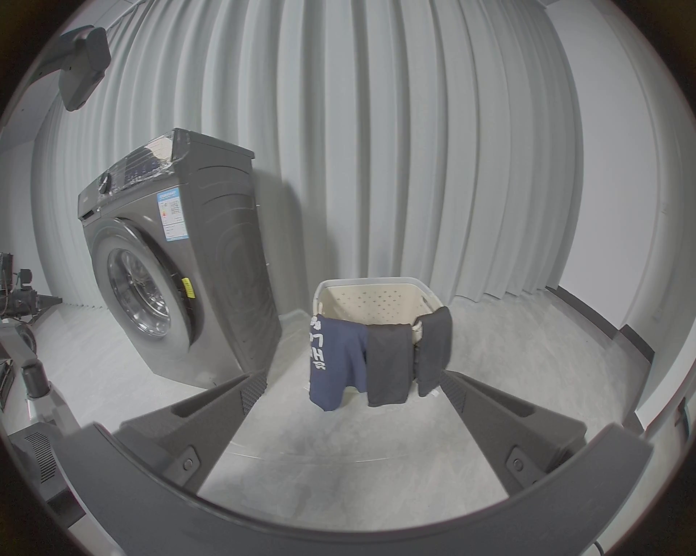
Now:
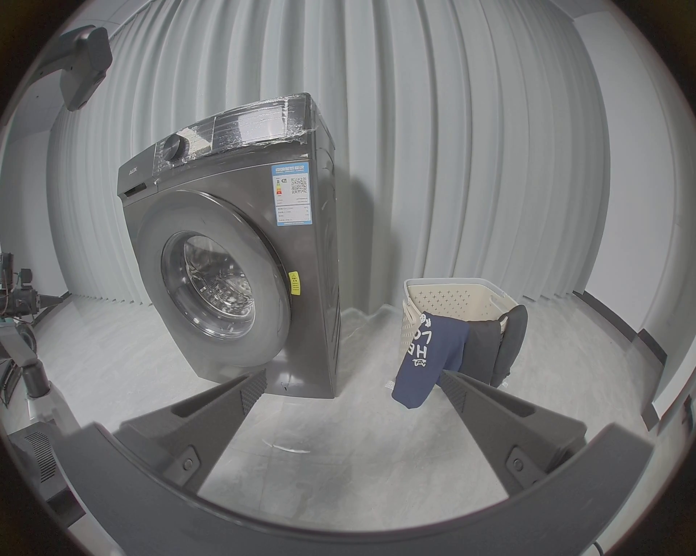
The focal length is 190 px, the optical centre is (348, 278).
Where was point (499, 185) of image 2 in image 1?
[444, 177]
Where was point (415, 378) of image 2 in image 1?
[322, 381]
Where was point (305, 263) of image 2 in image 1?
[191, 271]
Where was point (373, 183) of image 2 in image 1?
[299, 187]
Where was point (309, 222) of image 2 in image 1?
[186, 236]
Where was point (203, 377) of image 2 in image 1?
[157, 373]
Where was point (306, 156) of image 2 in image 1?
[177, 183]
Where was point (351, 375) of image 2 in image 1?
[281, 375]
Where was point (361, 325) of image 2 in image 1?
[303, 326]
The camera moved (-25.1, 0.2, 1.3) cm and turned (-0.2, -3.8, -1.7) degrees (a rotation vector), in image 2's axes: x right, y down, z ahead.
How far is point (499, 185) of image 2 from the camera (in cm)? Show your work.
Match in image 1: (444, 177)
Lens distortion: too large to triangulate
Depth by eye ≈ 77.6 cm
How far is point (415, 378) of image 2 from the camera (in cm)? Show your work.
Match in image 1: (322, 381)
Lens distortion: too large to triangulate
Depth by eye ≈ 49.9 cm
